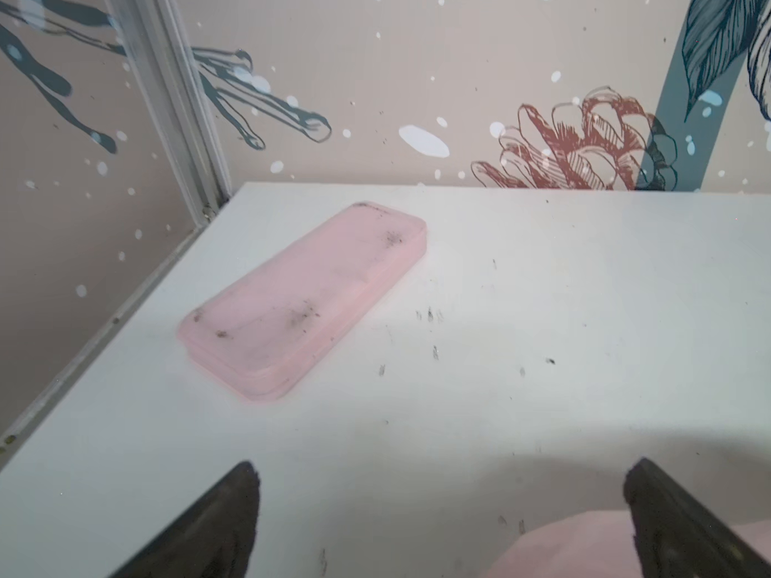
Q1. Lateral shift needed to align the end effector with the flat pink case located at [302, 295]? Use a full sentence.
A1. Measured left/right from the fingertips, the flat pink case located at [302, 295] sits 10.0 centimetres to the left.

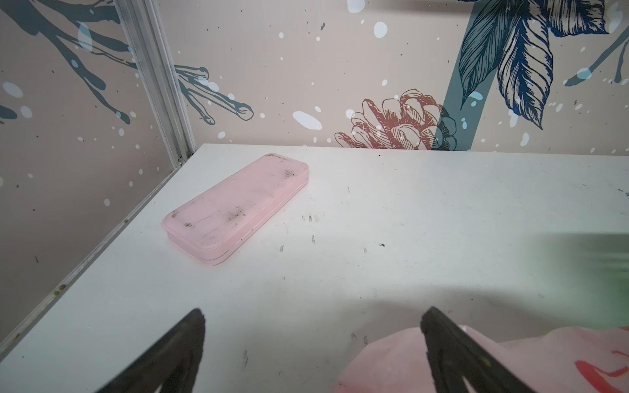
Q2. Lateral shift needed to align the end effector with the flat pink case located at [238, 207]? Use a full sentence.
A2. Measured left/right from the fingertips, the flat pink case located at [238, 207] sits 8.9 centimetres to the left.

